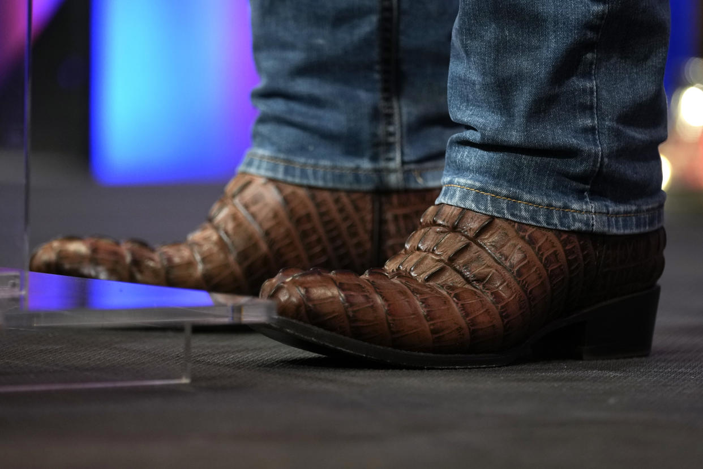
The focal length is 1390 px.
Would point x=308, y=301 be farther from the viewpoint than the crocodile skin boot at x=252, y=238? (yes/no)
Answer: no
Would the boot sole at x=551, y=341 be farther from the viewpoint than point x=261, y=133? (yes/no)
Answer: no
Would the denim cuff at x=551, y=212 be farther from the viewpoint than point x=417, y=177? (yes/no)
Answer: no
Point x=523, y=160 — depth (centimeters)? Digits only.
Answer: 94.9
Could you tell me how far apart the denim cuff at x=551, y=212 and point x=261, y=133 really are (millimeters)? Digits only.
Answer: 329
